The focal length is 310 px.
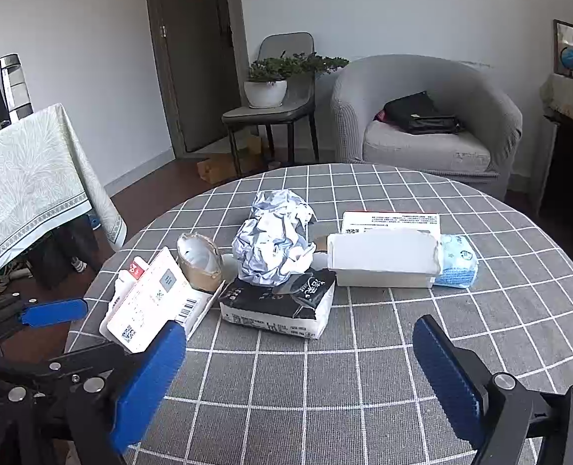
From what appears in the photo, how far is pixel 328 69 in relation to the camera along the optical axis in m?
1.347

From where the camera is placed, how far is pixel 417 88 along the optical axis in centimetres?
127.2

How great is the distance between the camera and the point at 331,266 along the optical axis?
196 mm

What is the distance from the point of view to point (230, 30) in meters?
2.469

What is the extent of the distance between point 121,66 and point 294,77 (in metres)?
1.327

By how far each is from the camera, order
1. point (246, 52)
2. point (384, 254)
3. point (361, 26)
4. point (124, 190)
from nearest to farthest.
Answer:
1. point (384, 254)
2. point (361, 26)
3. point (246, 52)
4. point (124, 190)

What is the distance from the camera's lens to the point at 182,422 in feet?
0.494

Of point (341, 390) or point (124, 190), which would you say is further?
point (124, 190)

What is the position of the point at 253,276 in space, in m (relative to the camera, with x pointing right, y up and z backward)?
(-0.023, -0.031, -0.214)

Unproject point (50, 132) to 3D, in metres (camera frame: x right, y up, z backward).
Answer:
(-0.563, 0.237, -0.540)

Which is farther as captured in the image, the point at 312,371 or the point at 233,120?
the point at 233,120

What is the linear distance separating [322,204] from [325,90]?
1.453 m

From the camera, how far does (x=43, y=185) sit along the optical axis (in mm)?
555

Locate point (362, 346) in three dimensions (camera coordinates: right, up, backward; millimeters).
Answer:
(49, -75, -187)

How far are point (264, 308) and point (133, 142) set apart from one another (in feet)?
7.568

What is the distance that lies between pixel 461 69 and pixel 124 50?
217.6cm

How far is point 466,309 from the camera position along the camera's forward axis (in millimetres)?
195

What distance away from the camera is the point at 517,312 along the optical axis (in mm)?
179

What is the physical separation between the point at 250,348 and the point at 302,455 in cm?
8.4

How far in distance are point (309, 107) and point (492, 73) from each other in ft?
3.233

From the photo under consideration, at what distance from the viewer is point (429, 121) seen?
3.504 feet

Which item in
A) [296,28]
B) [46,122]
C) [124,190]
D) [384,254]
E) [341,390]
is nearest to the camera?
[341,390]

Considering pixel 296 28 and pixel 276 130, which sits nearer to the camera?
pixel 296 28
